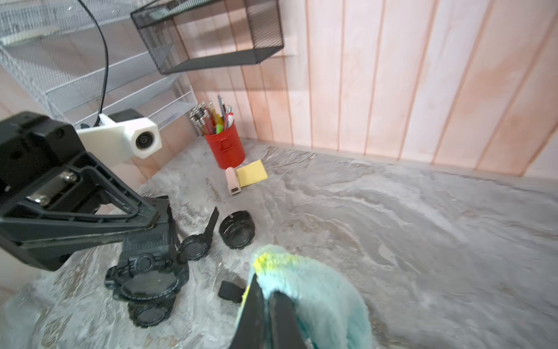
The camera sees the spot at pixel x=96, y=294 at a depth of 392 mm.
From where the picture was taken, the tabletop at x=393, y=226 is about 352 mm away.
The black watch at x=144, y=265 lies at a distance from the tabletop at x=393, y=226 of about 382 mm.
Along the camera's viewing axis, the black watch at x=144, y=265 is 136 mm out.
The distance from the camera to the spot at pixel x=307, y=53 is 459 mm.
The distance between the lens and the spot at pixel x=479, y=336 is 234 mm.
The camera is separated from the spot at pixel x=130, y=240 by 142 mm.
